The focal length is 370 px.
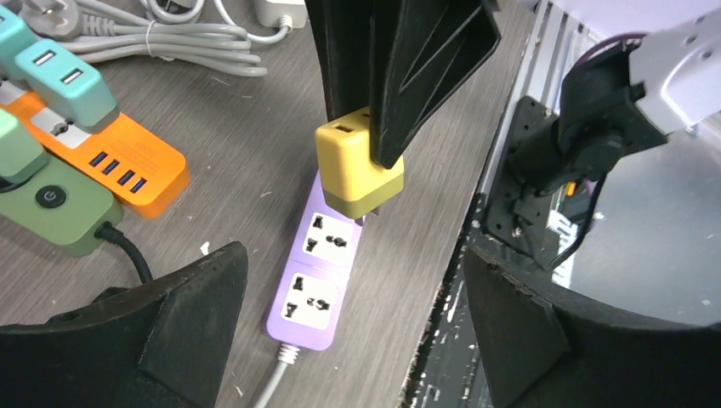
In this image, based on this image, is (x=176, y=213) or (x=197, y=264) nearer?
(x=197, y=264)

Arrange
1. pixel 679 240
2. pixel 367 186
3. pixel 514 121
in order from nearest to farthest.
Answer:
1. pixel 367 186
2. pixel 514 121
3. pixel 679 240

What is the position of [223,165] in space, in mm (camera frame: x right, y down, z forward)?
(-114, -34, 305)

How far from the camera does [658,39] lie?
0.27 metres

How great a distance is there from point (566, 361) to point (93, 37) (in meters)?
0.36

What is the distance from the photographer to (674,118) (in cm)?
26.3

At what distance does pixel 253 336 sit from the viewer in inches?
10.70

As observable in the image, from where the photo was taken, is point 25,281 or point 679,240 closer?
point 25,281

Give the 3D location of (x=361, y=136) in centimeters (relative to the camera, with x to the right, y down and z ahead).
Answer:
(0.1, -3.2, 16.6)

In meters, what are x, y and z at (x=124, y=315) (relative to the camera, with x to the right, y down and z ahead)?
(-0.048, 0.022, 0.075)

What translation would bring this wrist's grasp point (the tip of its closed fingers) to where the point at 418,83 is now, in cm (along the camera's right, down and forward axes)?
(2.9, -7.3, 1.4)

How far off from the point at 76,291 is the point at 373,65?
0.806 feet

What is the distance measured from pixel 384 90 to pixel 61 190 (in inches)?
8.67

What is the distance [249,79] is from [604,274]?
427mm

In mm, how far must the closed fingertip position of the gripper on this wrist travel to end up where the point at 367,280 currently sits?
171

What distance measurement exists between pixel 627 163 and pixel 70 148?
600 mm

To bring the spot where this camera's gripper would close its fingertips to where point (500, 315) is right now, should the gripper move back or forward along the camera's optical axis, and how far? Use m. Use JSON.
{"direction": "back", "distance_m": 0.041}

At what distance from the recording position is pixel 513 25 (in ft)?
1.65

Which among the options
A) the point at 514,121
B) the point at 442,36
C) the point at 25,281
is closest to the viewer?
the point at 442,36

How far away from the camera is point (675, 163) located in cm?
52.2

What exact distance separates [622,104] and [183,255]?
0.35m

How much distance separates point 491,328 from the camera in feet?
0.38

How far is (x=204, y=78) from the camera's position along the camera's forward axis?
0.32 metres

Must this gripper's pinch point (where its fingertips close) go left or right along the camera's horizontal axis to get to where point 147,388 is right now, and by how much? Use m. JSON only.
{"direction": "left", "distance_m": 0.044}

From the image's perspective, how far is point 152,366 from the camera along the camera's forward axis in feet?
0.27

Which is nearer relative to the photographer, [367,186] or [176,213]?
[367,186]

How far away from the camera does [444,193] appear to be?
0.37 meters
